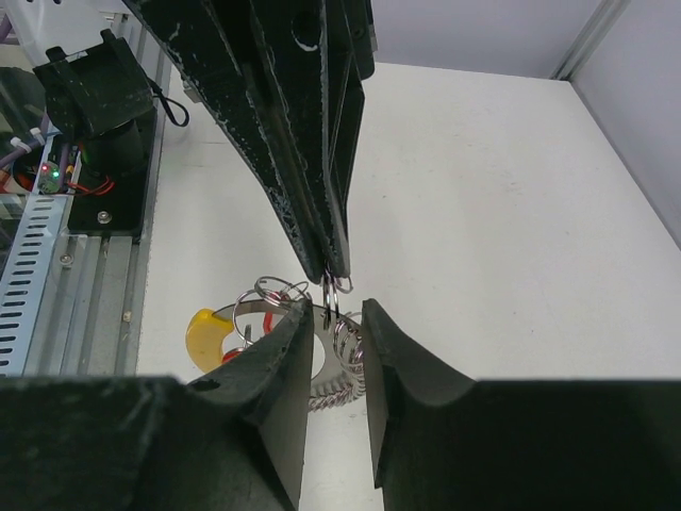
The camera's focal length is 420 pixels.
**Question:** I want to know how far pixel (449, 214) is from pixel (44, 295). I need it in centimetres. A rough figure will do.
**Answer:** 45 cm

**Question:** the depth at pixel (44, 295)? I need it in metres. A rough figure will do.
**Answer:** 0.38 m

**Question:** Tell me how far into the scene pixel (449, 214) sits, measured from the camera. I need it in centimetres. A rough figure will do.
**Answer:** 53 cm

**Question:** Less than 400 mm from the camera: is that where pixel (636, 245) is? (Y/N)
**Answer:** N

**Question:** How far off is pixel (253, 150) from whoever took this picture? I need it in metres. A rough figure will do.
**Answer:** 0.12 m

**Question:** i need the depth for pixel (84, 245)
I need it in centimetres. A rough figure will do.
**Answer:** 42 cm

